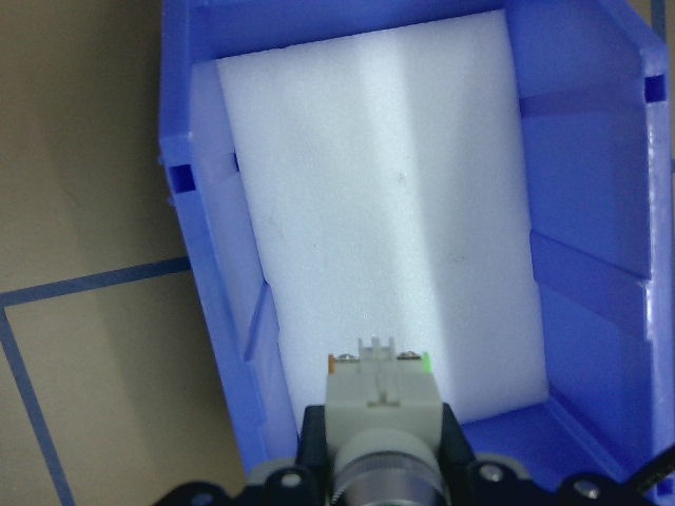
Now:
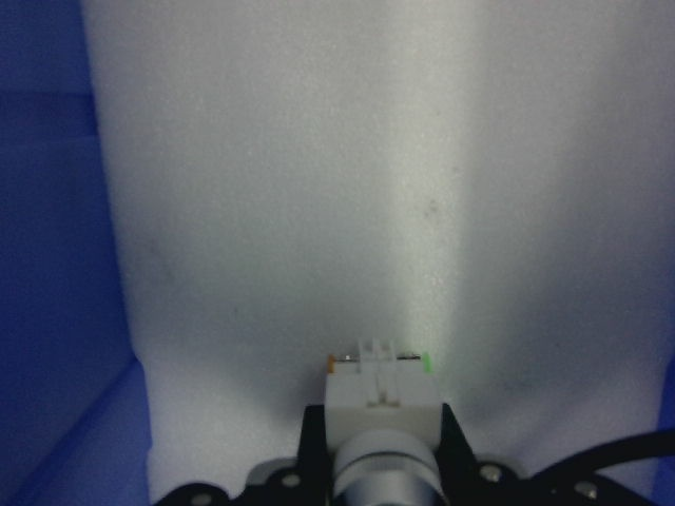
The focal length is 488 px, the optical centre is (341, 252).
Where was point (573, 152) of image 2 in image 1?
[459, 140]
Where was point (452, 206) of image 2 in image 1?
[410, 174]
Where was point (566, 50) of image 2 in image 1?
[446, 96]
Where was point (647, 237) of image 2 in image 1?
[503, 173]
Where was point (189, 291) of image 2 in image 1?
[290, 241]
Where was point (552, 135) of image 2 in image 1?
[448, 134]
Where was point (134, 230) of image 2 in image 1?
[260, 214]
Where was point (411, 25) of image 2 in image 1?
[376, 97]
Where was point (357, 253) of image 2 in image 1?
[369, 206]
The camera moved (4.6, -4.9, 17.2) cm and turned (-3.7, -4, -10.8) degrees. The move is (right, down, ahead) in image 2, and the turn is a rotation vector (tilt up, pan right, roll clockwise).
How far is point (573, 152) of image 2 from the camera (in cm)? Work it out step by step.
Match in image 1: (459, 140)
Lens distortion: small
Corrected for the turn = (459, 140) rotated by (3.7, 4, 10.8) degrees = (521, 132)
Disparity in x = 521 - 573 = -52 px
Pixels from centre = 521 - 341 = 180 px
Depth = (focal length * move right - pixels from centre * move ahead) / disparity = (488 * 4.6 - 180 * 17.2) / (-52) = (2244.8 - 3096) / (-52) = -851.2 / (-52) = 16.4 cm
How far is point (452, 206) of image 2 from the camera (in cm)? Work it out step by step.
Match in image 1: (410, 174)
Lens distortion: small
Corrected for the turn = (410, 174) rotated by (3.7, 4, 10.8) degrees = (463, 158)
Disparity in y = 158 - 206 = -48 px
Pixels from centre = 158 - 252 = -94 px
Depth = (focal length * move down - pixels from centre * move ahead) / disparity = (488 * (-4.9) - (-94) * 17.2) / (-48) = (-2391.2 - (-1616.8)) / (-48) = -774.4 / (-48) = 16.1 cm
